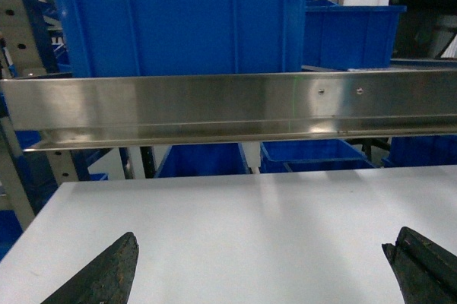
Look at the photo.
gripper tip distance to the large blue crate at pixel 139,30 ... 39cm
